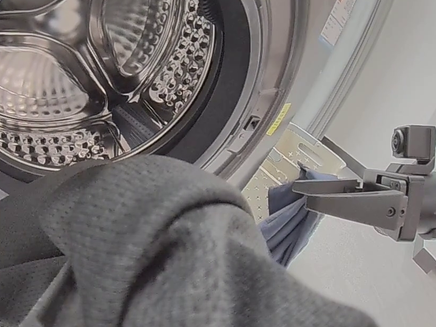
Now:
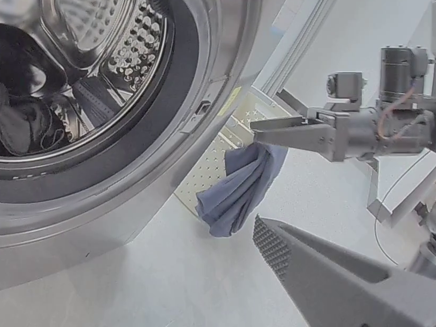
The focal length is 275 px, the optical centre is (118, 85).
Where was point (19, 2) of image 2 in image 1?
[66, 19]
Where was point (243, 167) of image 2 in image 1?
[287, 205]
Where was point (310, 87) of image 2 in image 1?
[352, 134]
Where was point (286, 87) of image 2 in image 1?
[328, 134]
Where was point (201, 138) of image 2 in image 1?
[248, 161]
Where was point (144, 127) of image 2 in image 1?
[188, 143]
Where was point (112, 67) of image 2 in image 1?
[153, 94]
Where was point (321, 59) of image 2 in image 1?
[363, 103]
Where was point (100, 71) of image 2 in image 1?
[141, 97]
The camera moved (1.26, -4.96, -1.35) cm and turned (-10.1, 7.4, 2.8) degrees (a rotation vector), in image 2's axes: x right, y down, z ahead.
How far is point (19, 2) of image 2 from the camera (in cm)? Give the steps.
Match in image 1: (66, 19)
Lens distortion: too large to triangulate
Depth ≈ 43.9 cm
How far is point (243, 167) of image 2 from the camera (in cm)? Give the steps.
Match in image 1: (287, 205)
Lens distortion: too large to triangulate
Depth ≈ 64.4 cm
